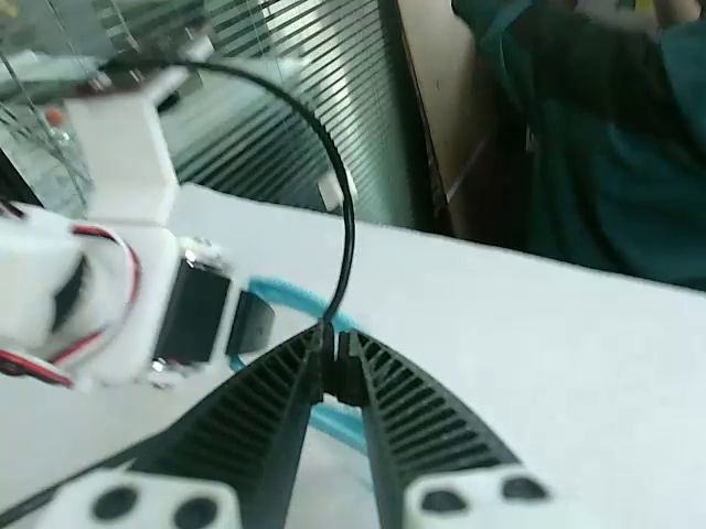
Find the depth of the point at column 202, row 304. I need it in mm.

Estimated at 155 mm.

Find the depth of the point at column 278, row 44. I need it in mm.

Estimated at 831 mm.

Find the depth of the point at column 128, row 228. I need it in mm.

Estimated at 146 mm.

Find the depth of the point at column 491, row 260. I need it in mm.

Estimated at 489 mm.

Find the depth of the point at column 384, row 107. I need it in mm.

Estimated at 1070 mm.

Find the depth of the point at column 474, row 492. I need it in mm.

Estimated at 75 mm.

